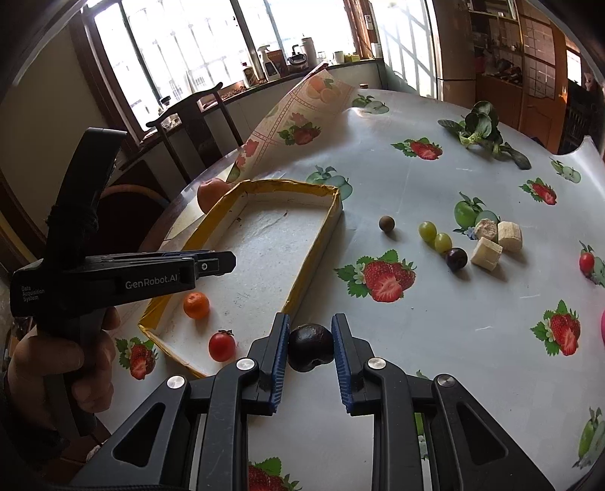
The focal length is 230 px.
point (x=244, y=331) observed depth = 255 millimetres
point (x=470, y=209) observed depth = 274 millimetres
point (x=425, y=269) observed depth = 253 millimetres
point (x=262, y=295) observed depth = 281 millimetres
